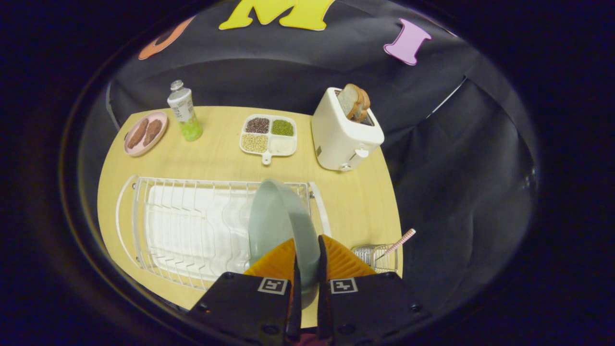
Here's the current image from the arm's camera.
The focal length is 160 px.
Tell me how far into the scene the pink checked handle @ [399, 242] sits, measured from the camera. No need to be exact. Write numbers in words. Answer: Ten inches.
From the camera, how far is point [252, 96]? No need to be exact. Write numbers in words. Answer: Nineteen inches.
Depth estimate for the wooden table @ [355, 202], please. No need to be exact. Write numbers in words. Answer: Sixteen inches.
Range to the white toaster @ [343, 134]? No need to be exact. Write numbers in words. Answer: Twelve inches.
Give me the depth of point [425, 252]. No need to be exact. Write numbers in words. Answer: Twenty-one inches.
